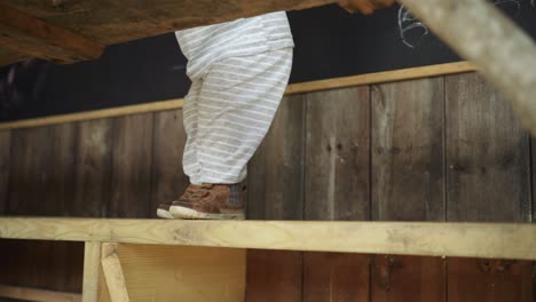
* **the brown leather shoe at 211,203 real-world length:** 0.14 meters.
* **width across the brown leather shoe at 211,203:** 0.07 meters.
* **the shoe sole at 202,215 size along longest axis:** 0.14 meters.
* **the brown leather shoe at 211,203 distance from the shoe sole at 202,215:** 0.03 meters.
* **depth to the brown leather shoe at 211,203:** 1.62 meters.
